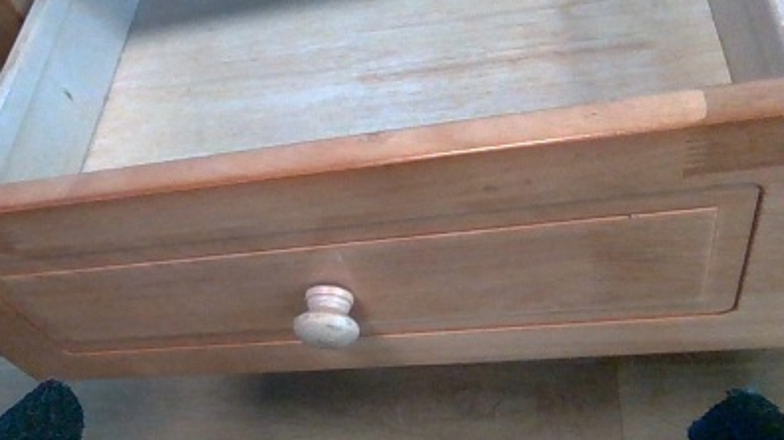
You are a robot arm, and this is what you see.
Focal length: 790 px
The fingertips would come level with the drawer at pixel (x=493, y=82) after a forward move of 30 centimeters.
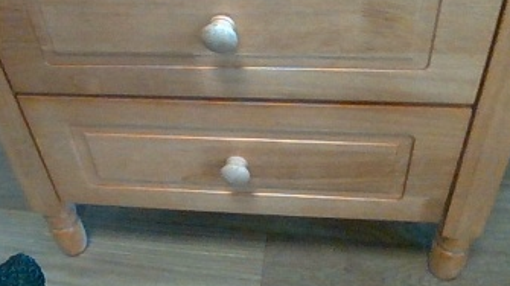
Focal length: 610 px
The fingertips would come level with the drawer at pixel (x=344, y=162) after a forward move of 37 centimeters.
